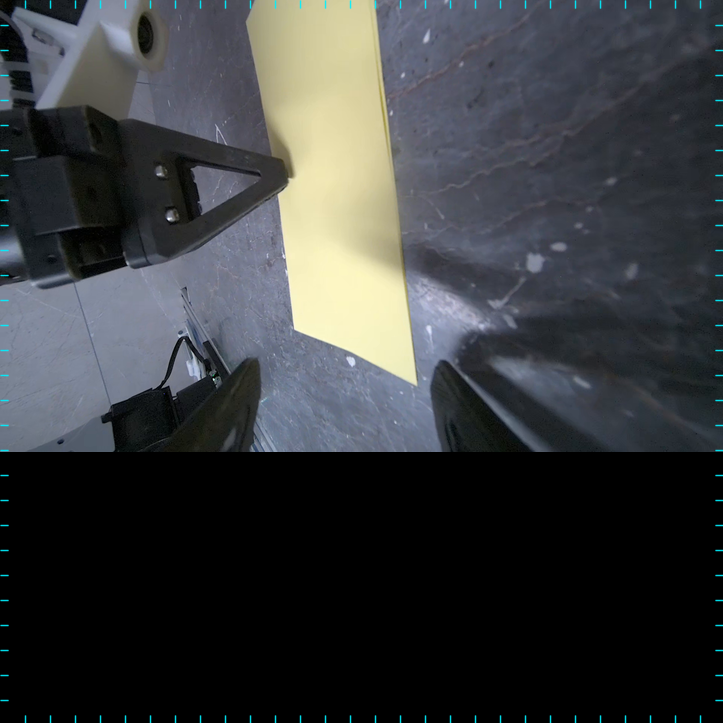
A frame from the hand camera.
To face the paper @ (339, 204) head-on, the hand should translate 0.2cm to the left and 3.8cm up.
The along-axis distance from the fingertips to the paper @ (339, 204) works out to 6.2cm.
